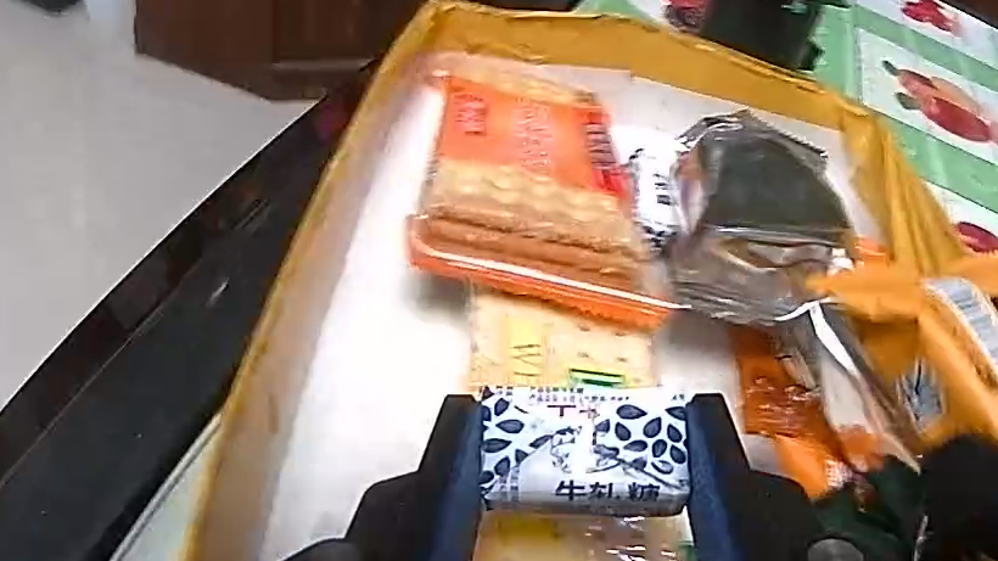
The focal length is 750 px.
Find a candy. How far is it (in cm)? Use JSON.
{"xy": [584, 458], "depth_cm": 11.3}
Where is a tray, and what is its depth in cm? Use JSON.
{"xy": [397, 82], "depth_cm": 22.7}
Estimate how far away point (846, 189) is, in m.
0.297
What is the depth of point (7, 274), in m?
0.991
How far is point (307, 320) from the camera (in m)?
0.164
